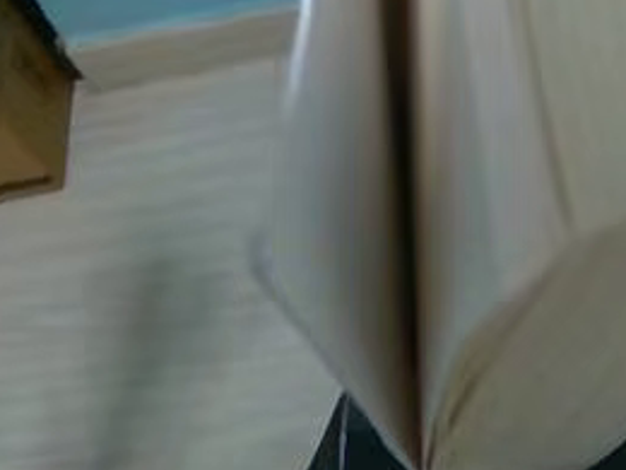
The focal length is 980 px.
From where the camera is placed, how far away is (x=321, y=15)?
0.064m

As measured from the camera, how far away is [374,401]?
65 mm

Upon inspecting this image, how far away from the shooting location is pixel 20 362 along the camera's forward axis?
0.978 m

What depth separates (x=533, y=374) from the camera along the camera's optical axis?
0.059 meters

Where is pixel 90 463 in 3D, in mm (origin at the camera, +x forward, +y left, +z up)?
(905, 202, -209)

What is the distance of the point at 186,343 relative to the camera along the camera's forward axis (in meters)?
0.931

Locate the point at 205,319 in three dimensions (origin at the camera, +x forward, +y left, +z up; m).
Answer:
(0.937, 0.100, -0.081)

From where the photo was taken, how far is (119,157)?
107.2cm

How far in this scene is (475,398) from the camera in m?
0.062

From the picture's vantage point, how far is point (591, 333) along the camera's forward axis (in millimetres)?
57

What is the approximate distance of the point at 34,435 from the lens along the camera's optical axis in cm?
93.5

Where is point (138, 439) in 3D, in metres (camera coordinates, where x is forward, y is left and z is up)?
(0.900, 0.158, -0.187)
